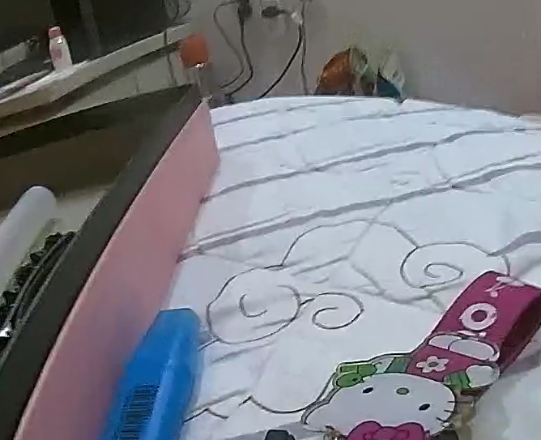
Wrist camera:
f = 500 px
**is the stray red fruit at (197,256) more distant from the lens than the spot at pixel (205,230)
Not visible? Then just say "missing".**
missing

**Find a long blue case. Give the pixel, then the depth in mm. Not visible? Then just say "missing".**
(142,431), 139 mm

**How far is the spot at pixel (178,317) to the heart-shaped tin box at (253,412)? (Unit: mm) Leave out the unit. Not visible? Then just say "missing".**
missing

